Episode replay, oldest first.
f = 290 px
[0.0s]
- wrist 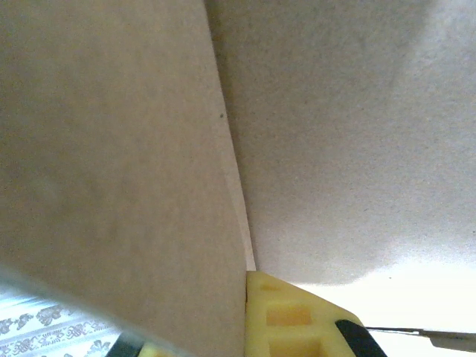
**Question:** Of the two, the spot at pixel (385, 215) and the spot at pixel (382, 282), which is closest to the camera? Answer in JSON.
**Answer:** {"estimate": "spot at pixel (385, 215)"}

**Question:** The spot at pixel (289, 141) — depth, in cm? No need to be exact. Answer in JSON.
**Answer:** {"estimate_cm": 8}

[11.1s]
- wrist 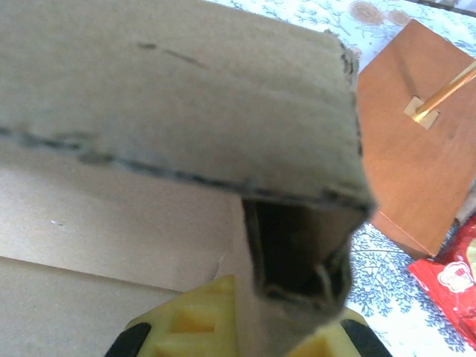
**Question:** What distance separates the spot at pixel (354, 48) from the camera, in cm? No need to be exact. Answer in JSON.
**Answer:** {"estimate_cm": 29}

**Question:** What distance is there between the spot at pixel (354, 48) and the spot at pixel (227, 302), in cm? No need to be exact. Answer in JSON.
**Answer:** {"estimate_cm": 29}

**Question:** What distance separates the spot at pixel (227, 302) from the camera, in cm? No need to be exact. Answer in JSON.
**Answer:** {"estimate_cm": 7}

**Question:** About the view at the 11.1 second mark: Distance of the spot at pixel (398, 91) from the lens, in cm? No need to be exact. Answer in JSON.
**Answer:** {"estimate_cm": 25}

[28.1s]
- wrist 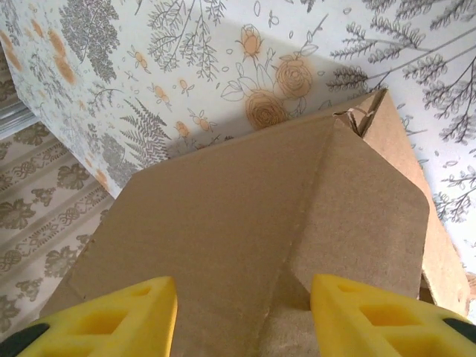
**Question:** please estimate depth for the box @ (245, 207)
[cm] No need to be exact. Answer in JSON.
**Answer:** {"estimate_cm": 14}

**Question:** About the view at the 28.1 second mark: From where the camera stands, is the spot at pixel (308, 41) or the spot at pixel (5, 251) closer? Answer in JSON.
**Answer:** {"estimate": "spot at pixel (308, 41)"}

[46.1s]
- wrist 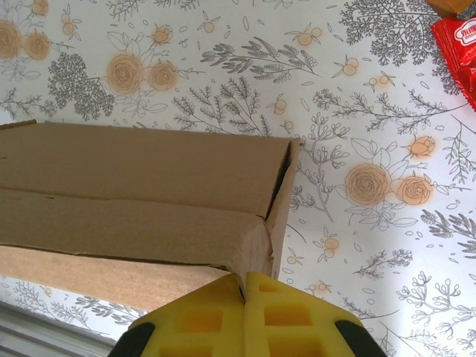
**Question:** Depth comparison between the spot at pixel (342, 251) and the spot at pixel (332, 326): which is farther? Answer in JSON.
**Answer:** {"estimate": "spot at pixel (342, 251)"}

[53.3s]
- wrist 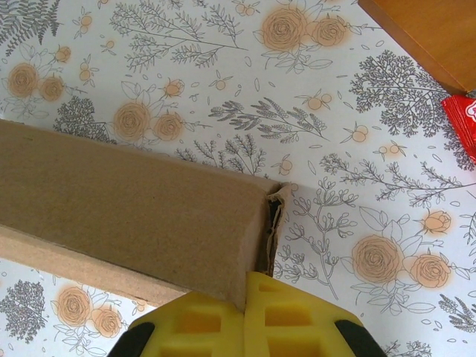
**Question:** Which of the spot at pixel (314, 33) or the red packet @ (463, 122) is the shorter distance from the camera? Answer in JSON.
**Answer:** {"estimate": "red packet @ (463, 122)"}

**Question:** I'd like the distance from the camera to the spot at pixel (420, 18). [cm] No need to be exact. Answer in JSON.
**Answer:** {"estimate_cm": 23}

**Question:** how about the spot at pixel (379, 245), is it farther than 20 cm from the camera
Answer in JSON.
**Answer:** {"estimate": true}

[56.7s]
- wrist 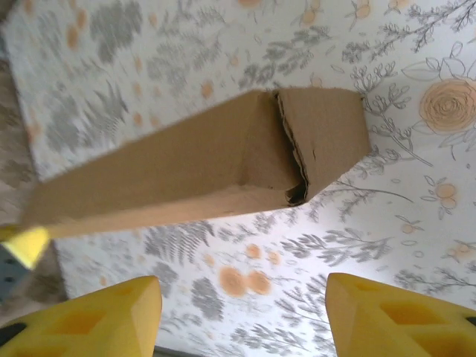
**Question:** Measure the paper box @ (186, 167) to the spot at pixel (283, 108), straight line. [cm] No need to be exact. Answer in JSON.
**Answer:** {"estimate_cm": 5}

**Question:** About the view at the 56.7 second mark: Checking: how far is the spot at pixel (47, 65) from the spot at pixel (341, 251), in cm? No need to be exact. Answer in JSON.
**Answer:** {"estimate_cm": 62}

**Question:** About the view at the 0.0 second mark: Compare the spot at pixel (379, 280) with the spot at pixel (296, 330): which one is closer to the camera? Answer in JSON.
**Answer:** {"estimate": "spot at pixel (296, 330)"}

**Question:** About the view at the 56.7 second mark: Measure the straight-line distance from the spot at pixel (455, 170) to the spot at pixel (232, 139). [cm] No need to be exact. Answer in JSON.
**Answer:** {"estimate_cm": 20}

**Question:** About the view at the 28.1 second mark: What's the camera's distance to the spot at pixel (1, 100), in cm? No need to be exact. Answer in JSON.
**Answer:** {"estimate_cm": 61}

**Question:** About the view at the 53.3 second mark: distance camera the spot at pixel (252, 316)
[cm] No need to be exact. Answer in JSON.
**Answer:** {"estimate_cm": 7}

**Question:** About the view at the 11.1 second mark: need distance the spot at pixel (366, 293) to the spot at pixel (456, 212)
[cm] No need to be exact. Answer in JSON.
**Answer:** {"estimate_cm": 9}

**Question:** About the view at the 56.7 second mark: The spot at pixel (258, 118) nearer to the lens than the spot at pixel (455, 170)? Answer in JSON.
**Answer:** {"estimate": true}

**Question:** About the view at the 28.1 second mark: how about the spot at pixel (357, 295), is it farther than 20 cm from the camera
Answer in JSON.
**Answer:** {"estimate": false}

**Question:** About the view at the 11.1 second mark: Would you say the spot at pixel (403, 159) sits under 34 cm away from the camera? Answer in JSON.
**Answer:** {"estimate": true}

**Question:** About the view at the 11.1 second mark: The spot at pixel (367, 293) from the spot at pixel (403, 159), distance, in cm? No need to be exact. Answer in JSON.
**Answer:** {"estimate_cm": 10}

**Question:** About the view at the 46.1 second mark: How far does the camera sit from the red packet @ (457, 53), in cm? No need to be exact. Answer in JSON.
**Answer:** {"estimate_cm": 22}

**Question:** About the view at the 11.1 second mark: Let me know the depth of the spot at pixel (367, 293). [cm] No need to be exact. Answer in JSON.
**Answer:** {"estimate_cm": 19}

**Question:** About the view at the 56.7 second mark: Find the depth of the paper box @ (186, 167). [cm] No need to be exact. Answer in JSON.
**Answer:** {"estimate_cm": 13}

